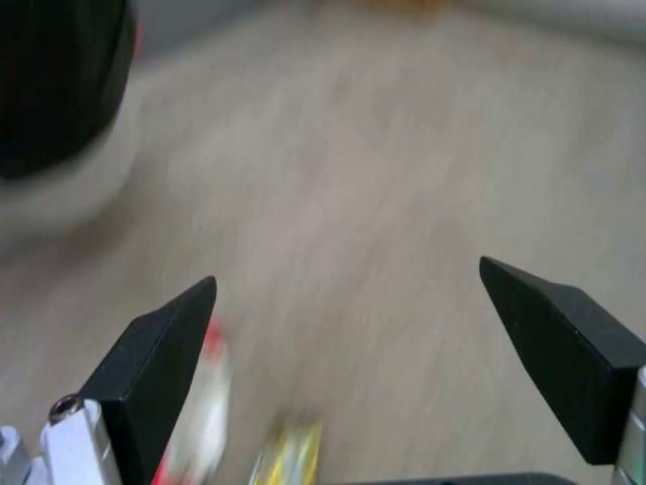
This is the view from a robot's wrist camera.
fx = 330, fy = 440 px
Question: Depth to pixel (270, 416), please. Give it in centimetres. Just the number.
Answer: 35

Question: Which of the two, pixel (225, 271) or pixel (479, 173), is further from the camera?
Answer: pixel (479, 173)

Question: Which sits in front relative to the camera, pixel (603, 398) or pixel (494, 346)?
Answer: pixel (603, 398)

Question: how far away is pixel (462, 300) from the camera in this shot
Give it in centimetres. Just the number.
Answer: 46

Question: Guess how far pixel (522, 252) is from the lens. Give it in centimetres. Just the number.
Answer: 53

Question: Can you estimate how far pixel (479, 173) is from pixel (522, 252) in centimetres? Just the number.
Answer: 18

